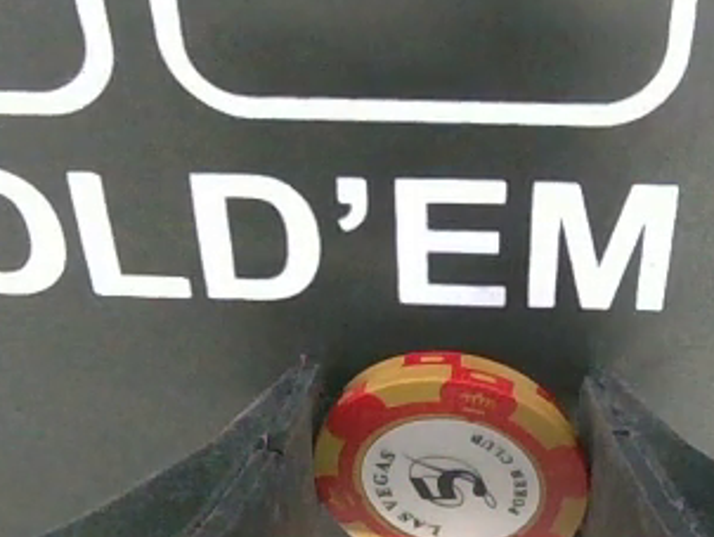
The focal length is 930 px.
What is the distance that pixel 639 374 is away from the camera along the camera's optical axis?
0.149 meters

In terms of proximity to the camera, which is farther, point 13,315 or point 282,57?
point 13,315

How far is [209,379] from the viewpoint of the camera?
161 millimetres

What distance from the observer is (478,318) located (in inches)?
5.78

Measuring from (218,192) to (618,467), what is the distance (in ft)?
0.230

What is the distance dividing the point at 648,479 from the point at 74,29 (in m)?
0.095

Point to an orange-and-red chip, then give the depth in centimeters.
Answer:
(452, 493), 13.7 centimeters

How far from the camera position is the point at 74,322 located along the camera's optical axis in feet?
0.518

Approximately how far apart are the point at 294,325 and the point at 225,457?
0.048 metres

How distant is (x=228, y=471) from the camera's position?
3.99 inches

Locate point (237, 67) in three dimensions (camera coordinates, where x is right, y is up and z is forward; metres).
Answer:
(-0.016, 0.028, 0.131)

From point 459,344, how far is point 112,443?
0.218ft

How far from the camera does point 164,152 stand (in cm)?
13.9

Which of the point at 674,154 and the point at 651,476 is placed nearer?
the point at 651,476

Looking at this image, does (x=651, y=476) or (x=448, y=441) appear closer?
(x=651, y=476)

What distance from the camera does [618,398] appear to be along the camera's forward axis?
0.417 ft

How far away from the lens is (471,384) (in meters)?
0.129

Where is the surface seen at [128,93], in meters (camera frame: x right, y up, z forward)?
(-0.032, 0.025, 0.135)
